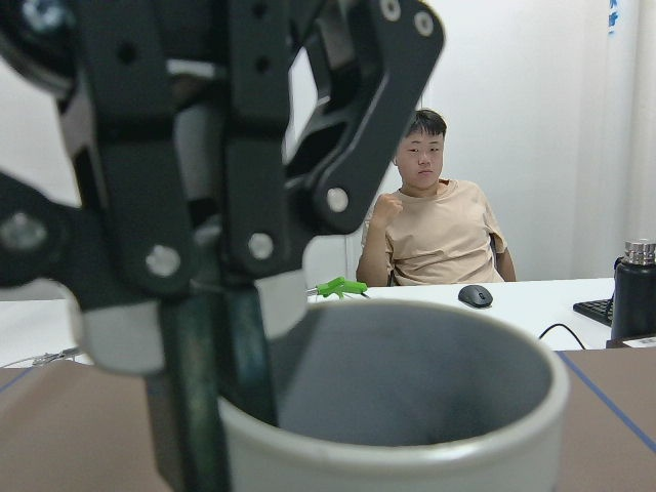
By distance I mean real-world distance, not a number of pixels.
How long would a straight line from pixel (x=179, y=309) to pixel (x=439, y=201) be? 163.1 cm
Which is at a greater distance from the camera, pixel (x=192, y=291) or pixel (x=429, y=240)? Pixel (x=429, y=240)
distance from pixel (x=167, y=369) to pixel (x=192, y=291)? 1.7 cm
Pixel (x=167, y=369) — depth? 9.7 cm
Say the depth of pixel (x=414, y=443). 15.1 cm
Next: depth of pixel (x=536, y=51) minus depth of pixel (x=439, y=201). 73.2 cm
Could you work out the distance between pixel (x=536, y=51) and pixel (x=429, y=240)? 143.7 cm
